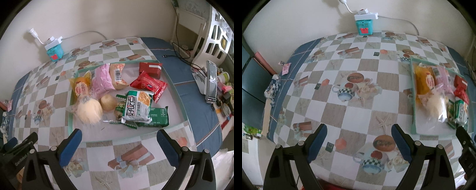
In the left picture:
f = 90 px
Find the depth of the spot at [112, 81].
Approximately 22.5 cm.
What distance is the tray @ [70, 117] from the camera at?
Approximately 20.0 cm.
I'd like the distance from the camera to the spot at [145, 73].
Approximately 24.3 cm.
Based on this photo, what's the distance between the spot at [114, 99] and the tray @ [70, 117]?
Approximately 12.0 cm.
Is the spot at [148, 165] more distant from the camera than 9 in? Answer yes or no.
No.
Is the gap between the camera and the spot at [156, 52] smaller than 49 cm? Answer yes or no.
Yes.
